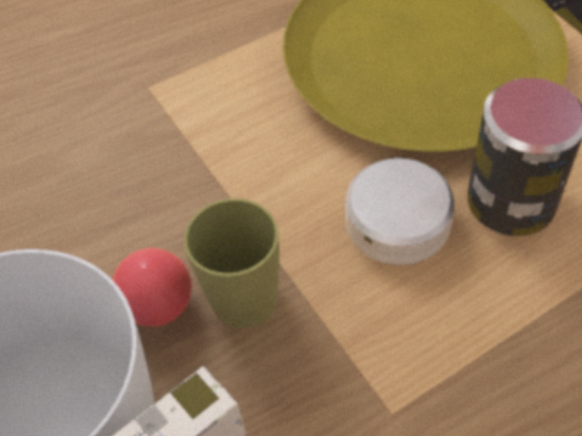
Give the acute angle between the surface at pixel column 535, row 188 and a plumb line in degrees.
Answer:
0 deg
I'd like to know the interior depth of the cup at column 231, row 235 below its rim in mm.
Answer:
78 mm
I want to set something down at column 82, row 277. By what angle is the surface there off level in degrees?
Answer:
86 deg
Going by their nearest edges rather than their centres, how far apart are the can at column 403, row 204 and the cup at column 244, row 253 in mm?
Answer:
67 mm
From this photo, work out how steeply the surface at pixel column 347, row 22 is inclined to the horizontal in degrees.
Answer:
0 deg
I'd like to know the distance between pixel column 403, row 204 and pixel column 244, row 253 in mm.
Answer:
127 mm
